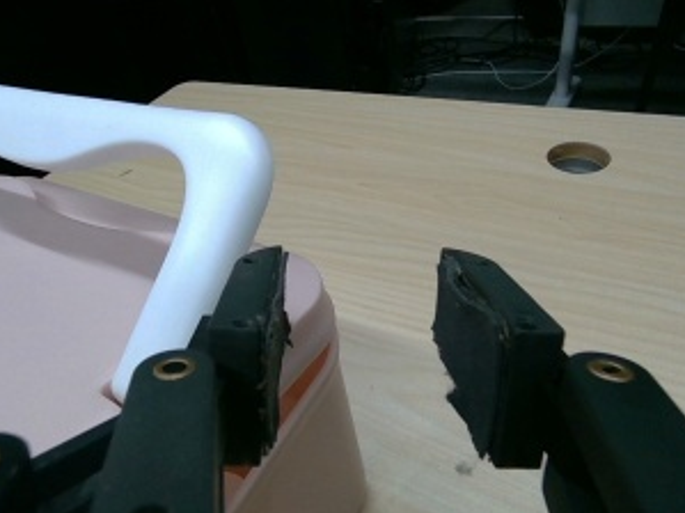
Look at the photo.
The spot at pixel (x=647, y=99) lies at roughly 117cm from the camera.
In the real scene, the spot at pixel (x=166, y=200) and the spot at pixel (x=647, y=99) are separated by 115cm, point to point.
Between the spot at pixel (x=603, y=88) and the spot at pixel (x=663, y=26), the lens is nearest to the spot at pixel (x=663, y=26).
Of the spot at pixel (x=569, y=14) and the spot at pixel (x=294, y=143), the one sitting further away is the spot at pixel (x=569, y=14).
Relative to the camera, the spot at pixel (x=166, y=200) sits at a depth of 48cm.
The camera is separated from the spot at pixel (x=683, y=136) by 43cm.
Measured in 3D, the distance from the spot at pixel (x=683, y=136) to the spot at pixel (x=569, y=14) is 128cm.
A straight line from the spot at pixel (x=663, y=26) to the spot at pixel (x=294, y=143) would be 97cm long.
